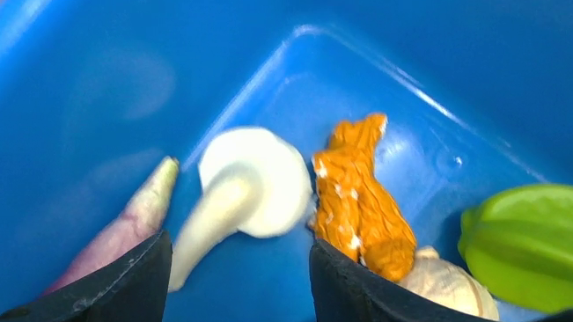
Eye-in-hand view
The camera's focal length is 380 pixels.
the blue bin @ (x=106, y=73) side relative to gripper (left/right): Left
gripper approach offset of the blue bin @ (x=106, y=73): 4cm
